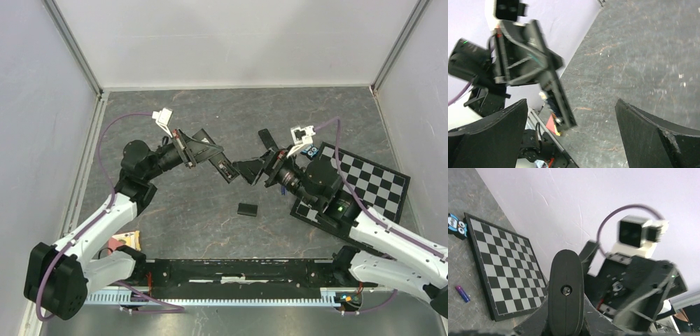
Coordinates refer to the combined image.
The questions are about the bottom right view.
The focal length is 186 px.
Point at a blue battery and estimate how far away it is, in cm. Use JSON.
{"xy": [462, 294], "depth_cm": 41.4}
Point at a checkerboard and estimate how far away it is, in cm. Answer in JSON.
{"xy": [508, 271], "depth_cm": 57.4}
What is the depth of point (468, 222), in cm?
50.8
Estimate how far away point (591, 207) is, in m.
0.729
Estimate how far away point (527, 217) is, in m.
0.779
